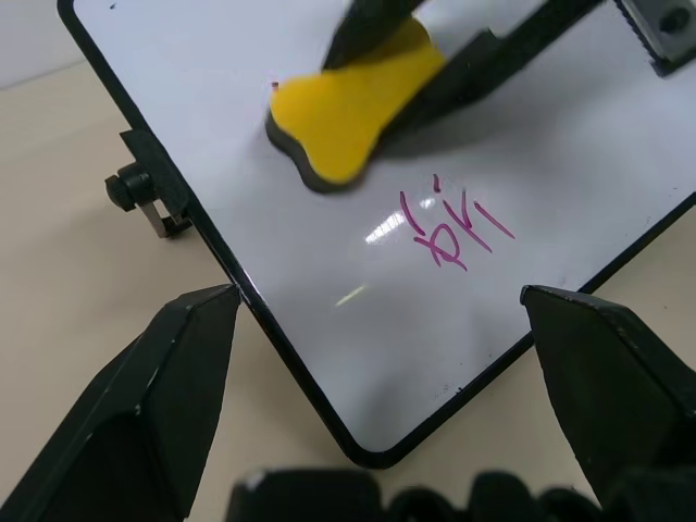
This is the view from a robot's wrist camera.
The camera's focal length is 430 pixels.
Operator: Say the depth of the pink drawings at (452, 230). Measure in mm. Just the number.
Robot: 157
Operator: Say the depth of the point at (173, 484). Measure in mm. Just the number.
Robot: 66
Operator: What's the as-the-crow-flies distance from the pink drawings at (452, 230) to the point at (666, 393)? Measure in mm. Just the number.
Robot: 101
Operator: Which has the lower depth value, the point at (666, 393) or the point at (360, 396)?
Robot: point at (666, 393)
Operator: Check whether the distance from the camera to the point at (382, 214) exceeds 300 millimetres.
Robot: no
